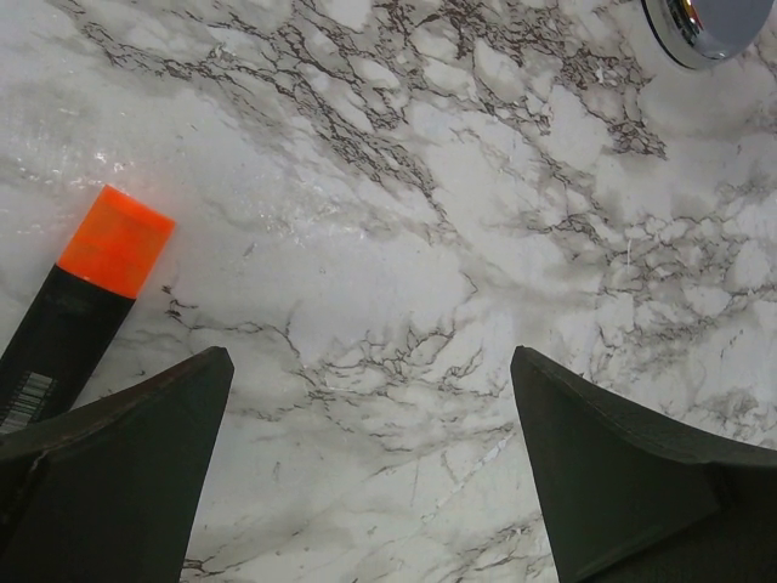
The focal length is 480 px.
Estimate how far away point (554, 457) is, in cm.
11.3
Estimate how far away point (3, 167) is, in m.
0.158
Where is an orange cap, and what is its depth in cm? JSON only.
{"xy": [115, 242], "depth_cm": 16.4}
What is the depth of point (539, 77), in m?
0.270
